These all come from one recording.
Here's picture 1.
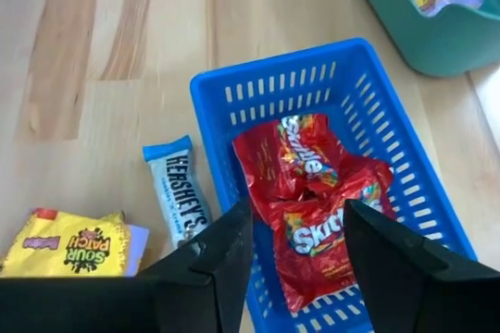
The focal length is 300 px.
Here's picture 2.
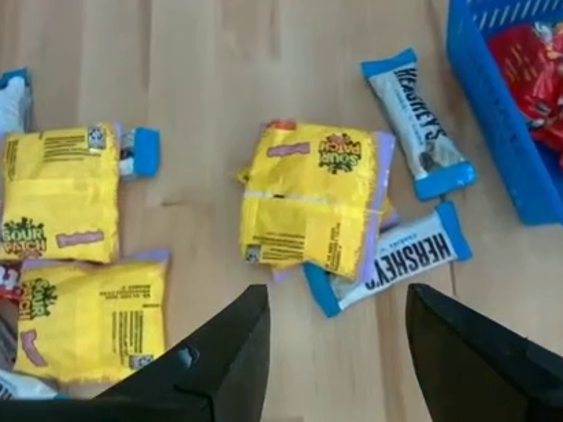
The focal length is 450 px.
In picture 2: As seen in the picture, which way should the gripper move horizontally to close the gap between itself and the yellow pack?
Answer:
Left
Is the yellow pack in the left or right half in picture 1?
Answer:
Left
